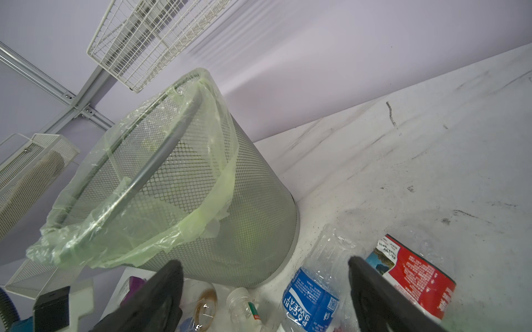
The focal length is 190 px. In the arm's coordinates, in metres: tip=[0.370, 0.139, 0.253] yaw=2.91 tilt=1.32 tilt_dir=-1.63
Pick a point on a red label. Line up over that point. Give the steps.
Red label: pixel (425, 285)
Going straight down, the gripper lands at: (369, 329)
Error right in the picture ≈ 0.074 m
Error up in the picture ≈ 0.024 m
Picture right, in the arm's axes = (cos(yaw), sin(yaw)) = (cos(2.91), sin(2.91)) = (-0.973, 0.230)
Picture up, in the arm's axes = (-sin(yaw), cos(yaw)) = (-0.230, -0.973)
Move = error right * picture right + error up * picture up = 0.074 * (-0.973, 0.230) + 0.024 * (-0.230, -0.973) = (-0.078, -0.006) m
New position = tip + move = (0.370, 0.139) + (-0.078, -0.006) = (0.292, 0.133) m
Length of the move = sqrt((-0.078)^2 + (-0.006)^2) = 0.078 m
Lined up to begin with (within 0.02 m)? 0.078 >= 0.02, so no
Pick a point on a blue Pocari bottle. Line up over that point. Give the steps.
Blue Pocari bottle: pixel (314, 294)
Going straight down, the gripper lands at: (369, 329)
Error right in the picture ≈ -0.042 m
Error up in the picture ≈ 0.028 m
Picture right, in the arm's axes = (cos(yaw), sin(yaw)) = (cos(2.91), sin(2.91)) = (-0.973, 0.230)
Picture up, in the arm's axes = (-sin(yaw), cos(yaw)) = (-0.230, -0.973)
Move = error right * picture right + error up * picture up = -0.042 * (-0.973, 0.230) + 0.028 * (-0.230, -0.973) = (0.034, -0.037) m
New position = tip + move = (0.370, 0.139) + (0.034, -0.037) = (0.404, 0.102) m
Length of the move = sqrt(0.034^2 + (-0.037)^2) = 0.050 m
Lined up to begin with (within 0.02 m)? 0.050 >= 0.02, so no
